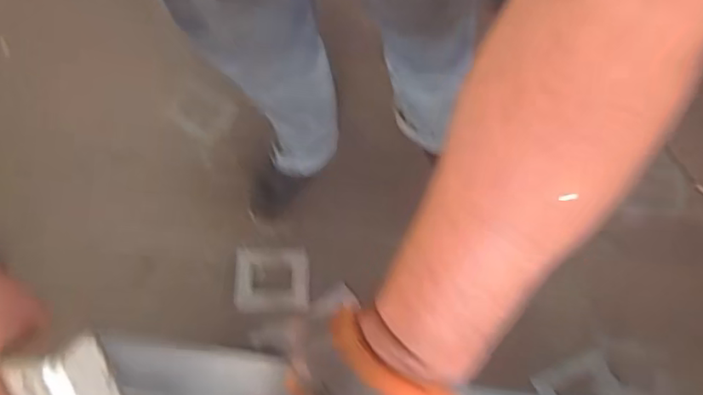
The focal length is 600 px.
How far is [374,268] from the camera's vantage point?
3.896ft

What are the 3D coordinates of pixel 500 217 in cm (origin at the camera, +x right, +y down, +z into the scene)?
(7.3, 1.0, 29.5)

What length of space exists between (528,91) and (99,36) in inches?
63.06

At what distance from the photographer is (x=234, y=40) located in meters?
0.817

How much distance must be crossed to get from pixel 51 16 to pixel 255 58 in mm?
961

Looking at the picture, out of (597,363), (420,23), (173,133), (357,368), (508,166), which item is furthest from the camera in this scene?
(173,133)

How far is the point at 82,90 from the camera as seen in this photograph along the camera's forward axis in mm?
1546

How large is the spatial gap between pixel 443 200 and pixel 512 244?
0.047 m

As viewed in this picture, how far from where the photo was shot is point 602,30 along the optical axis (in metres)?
0.237

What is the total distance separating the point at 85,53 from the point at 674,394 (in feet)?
5.116

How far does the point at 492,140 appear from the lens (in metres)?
0.285

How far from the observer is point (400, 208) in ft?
4.034

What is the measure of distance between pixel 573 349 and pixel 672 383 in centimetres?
17.5

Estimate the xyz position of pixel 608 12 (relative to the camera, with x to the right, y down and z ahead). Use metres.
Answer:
(0.100, -0.072, 0.233)

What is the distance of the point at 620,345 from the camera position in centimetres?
114.5

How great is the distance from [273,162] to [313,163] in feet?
0.277

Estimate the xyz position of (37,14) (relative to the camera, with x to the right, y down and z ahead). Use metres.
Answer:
(-0.808, -0.469, 1.536)

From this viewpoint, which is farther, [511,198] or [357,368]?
[357,368]

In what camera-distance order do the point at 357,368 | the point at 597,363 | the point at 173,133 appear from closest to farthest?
the point at 357,368
the point at 597,363
the point at 173,133

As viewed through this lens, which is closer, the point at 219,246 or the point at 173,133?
the point at 219,246

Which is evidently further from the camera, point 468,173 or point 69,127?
point 69,127

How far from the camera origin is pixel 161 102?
145.0cm

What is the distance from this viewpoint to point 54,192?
4.559 feet
